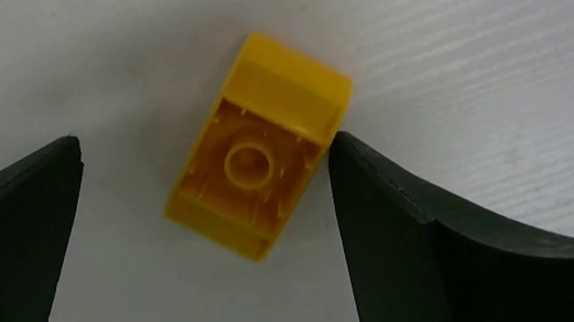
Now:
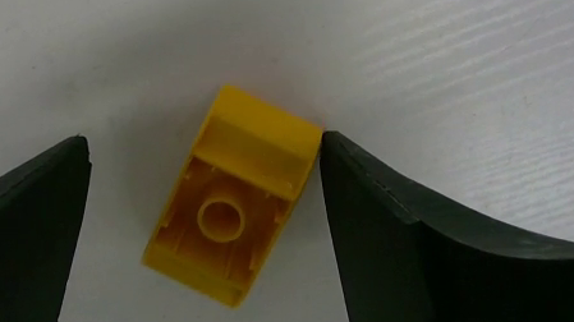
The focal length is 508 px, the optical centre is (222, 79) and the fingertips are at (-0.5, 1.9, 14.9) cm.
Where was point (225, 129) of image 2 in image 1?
[256, 71]
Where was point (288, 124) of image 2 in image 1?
[318, 72]
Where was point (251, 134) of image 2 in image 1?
[281, 78]
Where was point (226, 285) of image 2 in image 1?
[252, 234]
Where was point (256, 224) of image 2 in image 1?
[285, 170]
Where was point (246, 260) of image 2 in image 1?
[273, 207]
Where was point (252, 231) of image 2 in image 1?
[281, 178]
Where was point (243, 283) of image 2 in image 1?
[270, 231]
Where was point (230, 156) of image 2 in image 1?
[261, 99]
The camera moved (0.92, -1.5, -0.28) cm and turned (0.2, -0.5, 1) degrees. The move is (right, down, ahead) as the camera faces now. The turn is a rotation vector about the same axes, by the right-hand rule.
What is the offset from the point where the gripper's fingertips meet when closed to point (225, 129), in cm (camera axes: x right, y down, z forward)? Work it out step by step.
Same point in image 1: (256, 71)
Lens distortion: small
Corrected for the turn = (256, 71) rotated by (-0.2, 0.5, -1) degrees = (260, 72)
Parallax in y = 72 - 129 = -57 px
Pixels from centre = 72 - 79 = -7 px
Depth = (focal length * move down - pixels from centre * move ahead) / parallax = (508 * (-1.5) - (-7) * (-0.28)) / (-57) = (-762 - 1.96) / (-57) = -763.96 / (-57) = 13.4 cm
Right of the camera = (x - centre x) * depth / focal length = (225 - 222) * 13.4 / 508 = 0.1 cm
Down from the camera = (y - centre y) * depth / focal length = (129 - 79) * 13.4 / 508 = 1.3 cm
Offset = (right, down, depth) - fingertips = (0.1, 1.3, 13.4) - (-0.5, 1.9, 14.9) = (0.6, -0.6, -1.5) cm
Is that point where the fingertips would close? maybe
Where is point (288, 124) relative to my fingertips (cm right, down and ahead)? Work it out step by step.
Same point in image 1: (318, 72)
Lens distortion: small
Corrected for the turn = (318, 72) rotated by (-0.2, 0.5, -1) degrees = (322, 72)
Parallax in y = 72 - 124 = -52 px
Pixels from centre = 72 - 79 = -7 px
Depth = (focal length * move down - pixels from centre * move ahead) / parallax = (508 * (-1.5) - (-7) * (-0.28)) / (-52) = (-762 - 1.96) / (-52) = -763.96 / (-52) = 14.7 cm
Right of the camera = (x - centre x) * depth / focal length = (288 - 222) * 14.7 / 508 = 1.9 cm
Down from the camera = (y - centre y) * depth / focal length = (124 - 79) * 14.7 / 508 = 1.3 cm
Offset = (right, down, depth) - fingertips = (1.9, 1.3, 14.7) - (-0.5, 1.9, 14.9) = (2.4, -0.6, -0.2) cm
Is that point where the fingertips would close? maybe
